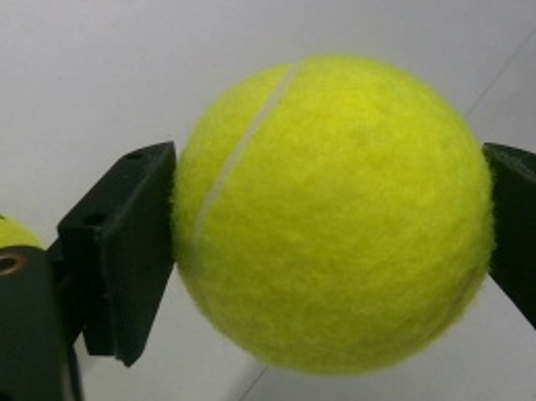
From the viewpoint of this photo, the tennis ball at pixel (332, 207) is 7.9 centimeters away.
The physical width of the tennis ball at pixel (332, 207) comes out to 6.6 centimeters.
